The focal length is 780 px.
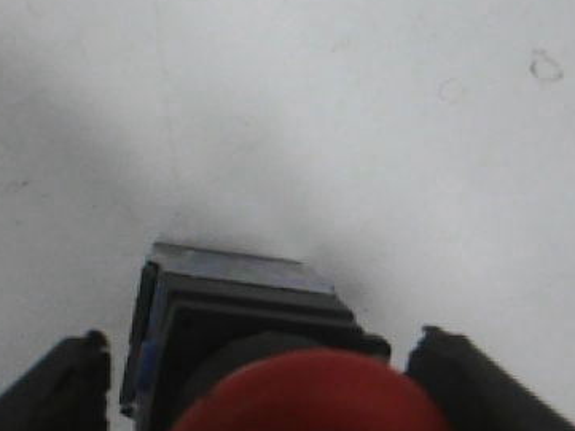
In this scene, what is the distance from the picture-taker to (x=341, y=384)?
0.09 m

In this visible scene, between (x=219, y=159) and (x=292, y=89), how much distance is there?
0.02 meters

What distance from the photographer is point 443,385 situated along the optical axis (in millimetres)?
110

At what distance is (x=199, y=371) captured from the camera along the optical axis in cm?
11.7

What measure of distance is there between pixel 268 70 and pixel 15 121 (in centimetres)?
5.0

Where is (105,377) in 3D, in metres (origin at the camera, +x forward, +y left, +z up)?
(0.116, 0.027, -0.024)

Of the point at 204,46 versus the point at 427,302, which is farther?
the point at 427,302

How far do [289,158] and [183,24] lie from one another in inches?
1.36

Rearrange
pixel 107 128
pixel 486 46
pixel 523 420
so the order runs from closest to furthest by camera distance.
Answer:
pixel 523 420 → pixel 107 128 → pixel 486 46

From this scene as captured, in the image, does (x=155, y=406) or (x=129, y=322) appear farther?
(x=129, y=322)

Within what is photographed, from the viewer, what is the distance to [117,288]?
0.16m

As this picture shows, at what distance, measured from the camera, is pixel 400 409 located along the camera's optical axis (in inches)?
3.59

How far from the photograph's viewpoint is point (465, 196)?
0.584 feet

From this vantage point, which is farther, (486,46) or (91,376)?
(486,46)

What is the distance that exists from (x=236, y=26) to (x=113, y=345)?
0.226 feet

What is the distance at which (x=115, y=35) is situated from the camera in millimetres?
148

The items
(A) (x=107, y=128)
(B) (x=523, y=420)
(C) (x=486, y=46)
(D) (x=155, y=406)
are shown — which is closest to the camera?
(B) (x=523, y=420)

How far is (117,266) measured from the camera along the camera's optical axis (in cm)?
15.5

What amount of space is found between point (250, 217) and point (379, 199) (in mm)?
29

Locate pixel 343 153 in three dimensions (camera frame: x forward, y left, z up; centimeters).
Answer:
(16.7, -1.2, 1.3)

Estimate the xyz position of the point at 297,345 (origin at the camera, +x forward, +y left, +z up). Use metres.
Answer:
(0.117, -0.001, -0.020)

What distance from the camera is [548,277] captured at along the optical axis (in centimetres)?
18.9

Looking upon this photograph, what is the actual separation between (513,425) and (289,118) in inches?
3.39
